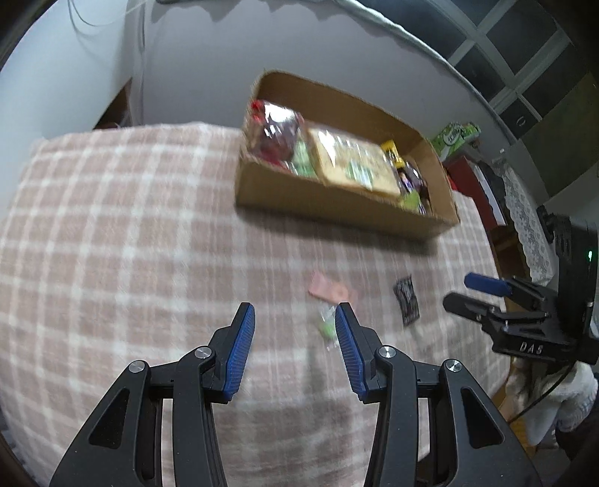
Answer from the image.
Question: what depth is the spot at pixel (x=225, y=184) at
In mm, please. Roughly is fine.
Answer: Estimated at 209 millimeters.

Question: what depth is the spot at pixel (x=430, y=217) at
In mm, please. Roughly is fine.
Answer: Estimated at 204 millimeters.

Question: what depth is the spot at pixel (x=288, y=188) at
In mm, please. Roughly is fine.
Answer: Estimated at 175 millimeters.

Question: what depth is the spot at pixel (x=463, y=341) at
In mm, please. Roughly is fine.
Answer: Estimated at 242 millimeters.

